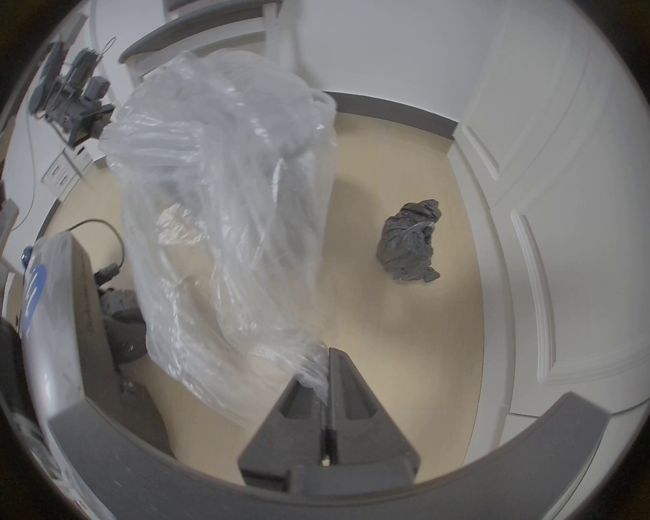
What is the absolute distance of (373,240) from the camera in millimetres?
355

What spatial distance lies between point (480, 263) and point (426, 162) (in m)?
0.388

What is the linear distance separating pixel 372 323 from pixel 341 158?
1.504 feet

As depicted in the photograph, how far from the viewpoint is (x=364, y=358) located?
10.11 inches

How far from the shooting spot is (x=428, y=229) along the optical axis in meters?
0.190

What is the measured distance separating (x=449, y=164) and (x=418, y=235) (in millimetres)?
585

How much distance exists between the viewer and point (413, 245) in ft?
0.608

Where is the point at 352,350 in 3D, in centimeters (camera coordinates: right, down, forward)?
(4.4, 14.6, 26.2)

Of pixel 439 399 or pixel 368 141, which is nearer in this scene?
pixel 439 399

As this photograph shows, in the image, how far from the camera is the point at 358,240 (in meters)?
0.354

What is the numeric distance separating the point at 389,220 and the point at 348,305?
0.155 meters

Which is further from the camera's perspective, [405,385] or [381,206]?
[381,206]

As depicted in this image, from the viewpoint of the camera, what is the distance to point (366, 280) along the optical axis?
0.316m

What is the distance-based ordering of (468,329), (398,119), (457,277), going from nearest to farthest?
(468,329), (457,277), (398,119)

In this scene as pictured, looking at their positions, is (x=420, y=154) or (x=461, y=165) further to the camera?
(x=420, y=154)

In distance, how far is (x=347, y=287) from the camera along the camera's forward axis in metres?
0.309

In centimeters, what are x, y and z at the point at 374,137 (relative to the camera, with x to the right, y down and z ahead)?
(18.5, -45.6, 55.7)

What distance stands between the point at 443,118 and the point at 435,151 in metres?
0.216

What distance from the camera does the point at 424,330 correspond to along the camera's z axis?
0.276 meters

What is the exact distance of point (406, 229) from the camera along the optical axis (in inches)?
8.03

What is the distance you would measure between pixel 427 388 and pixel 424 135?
35.59 inches

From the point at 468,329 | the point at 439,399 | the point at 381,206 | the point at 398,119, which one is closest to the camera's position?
the point at 439,399

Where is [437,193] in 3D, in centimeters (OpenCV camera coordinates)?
(32.6, -19.3, 43.3)
